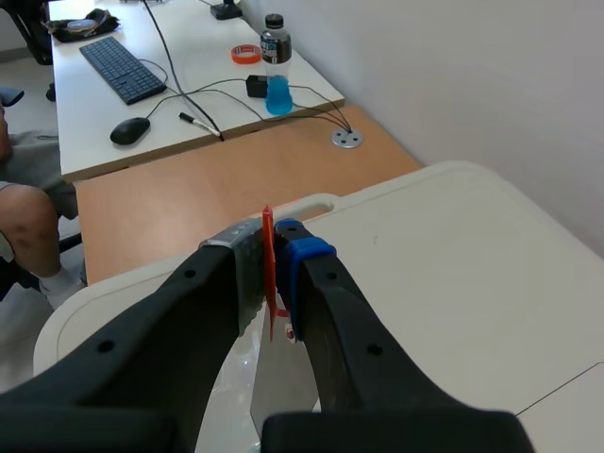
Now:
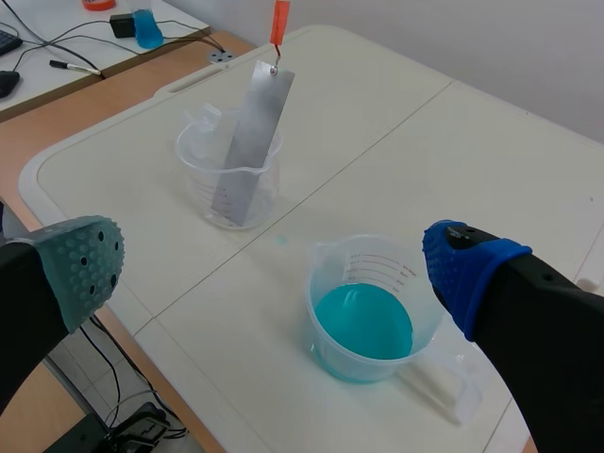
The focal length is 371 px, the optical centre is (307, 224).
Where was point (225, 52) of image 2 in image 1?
[351, 133]
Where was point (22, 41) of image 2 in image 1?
[165, 88]
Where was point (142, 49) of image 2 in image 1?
[268, 114]
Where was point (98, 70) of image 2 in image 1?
[219, 131]
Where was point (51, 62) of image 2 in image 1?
[181, 115]
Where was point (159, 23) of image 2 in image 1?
[293, 88]
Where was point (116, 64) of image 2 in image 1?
[238, 127]
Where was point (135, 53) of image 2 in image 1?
[260, 117]
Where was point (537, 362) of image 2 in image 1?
on the gripper
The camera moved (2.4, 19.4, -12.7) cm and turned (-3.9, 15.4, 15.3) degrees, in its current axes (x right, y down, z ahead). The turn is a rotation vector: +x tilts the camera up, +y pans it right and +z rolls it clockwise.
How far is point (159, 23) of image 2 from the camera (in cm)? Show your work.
Same point in image 1: (293, 88)
Lens distortion: small
With the camera's turn undone = (293, 88) rotated by (3.9, -15.4, -15.3) degrees = (145, 73)
Shift in y = 73 - 23 = 50 px
Pixels from centre = 73 - 224 = -151 px
Depth = (focal length * move down - pixels from centre * move ahead) / shift = (371 * 19.4 - (-151) * (-12.7)) / 50 = (7197.4 - 1917.7) / 50 = 5279.7 / 50 = 105.6 cm
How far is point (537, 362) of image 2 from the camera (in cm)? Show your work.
Same point in image 1: it moves with the camera, so can't triangulate
Estimated depth ~ 7.5 cm
